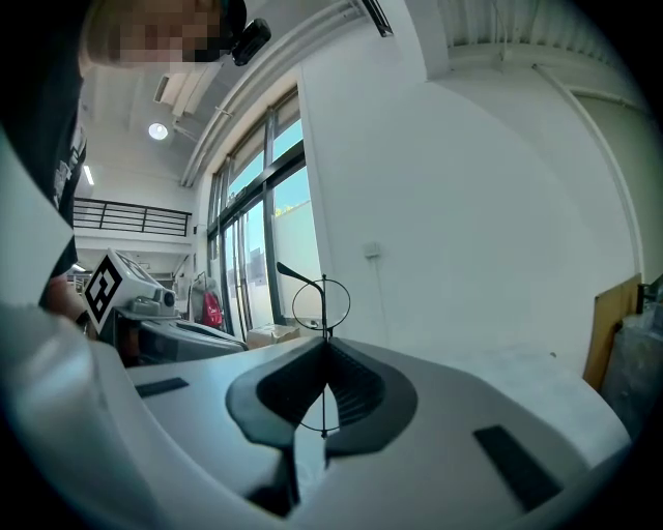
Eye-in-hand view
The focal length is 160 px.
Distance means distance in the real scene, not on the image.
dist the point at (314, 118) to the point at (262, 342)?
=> 83.3 inches
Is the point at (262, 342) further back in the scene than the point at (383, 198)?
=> yes
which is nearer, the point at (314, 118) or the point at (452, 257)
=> the point at (452, 257)
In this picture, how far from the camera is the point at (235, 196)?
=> 89.6 inches
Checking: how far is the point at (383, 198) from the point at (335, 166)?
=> 18.3 inches
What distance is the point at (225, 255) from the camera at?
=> 101.6 inches
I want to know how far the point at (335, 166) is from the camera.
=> 40.4 inches
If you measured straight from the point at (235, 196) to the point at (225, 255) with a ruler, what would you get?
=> 42.9 inches
